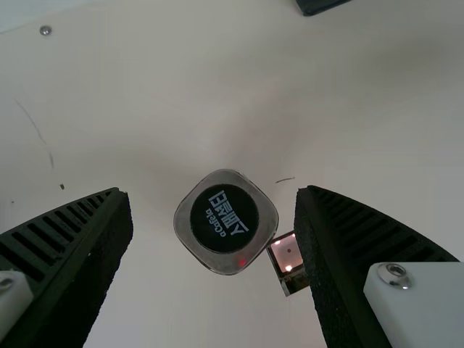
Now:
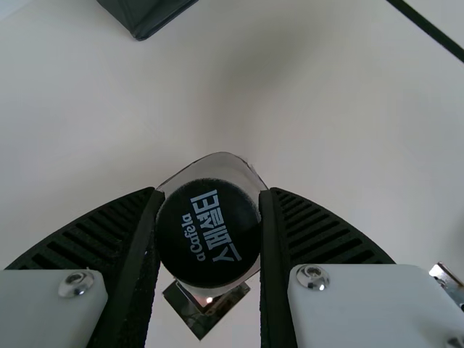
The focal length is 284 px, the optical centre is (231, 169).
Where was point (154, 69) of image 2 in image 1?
[311, 45]
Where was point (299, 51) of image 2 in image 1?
[452, 70]
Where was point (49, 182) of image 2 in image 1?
[194, 114]
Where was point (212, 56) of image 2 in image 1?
[367, 50]
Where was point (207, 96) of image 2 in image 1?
[353, 84]
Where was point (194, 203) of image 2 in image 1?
moved
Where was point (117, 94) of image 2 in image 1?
[272, 57]
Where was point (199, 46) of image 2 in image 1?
[358, 36]
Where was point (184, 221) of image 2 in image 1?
moved
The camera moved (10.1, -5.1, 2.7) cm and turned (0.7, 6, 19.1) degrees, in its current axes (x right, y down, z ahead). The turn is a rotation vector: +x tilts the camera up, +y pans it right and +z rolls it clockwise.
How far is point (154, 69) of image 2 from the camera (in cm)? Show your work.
Match in image 1: (311, 45)
Lens distortion: small
Without the rotation = (311, 45) rotated by (-0.7, -6, -19.1) degrees = (237, 37)
Disparity in x = 237 - 154 = 83 px
Pixels from centre = 237 - 231 = 6 px
Depth = (focal length * move right - pixels from centre * move ahead) / disparity = (284 * 10.1 - 6 * 2.7) / 83 = (2868.4 - 16.2) / 83 = 2852.2 / 83 = 34.4 cm
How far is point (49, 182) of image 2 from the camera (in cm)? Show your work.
Match in image 1: (194, 114)
Lens distortion: small
Without the rotation = (194, 114) rotated by (-0.7, -6, -19.1) degrees = (148, 137)
Disparity in x = 148 - 49 = 99 px
Pixels from centre = 148 - 231 = -83 px
Depth = (focal length * move right - pixels from centre * move ahead) / disparity = (284 * 10.1 - (-83) * 2.7) / 99 = (2868.4 - (-224.1)) / 99 = 3092.5 / 99 = 31.2 cm
